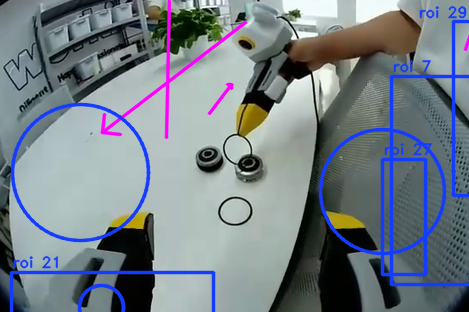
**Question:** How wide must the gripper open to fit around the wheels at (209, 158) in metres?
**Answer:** 0.043

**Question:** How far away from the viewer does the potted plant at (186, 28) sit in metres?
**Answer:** 0.713

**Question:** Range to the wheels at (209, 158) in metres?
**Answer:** 0.271

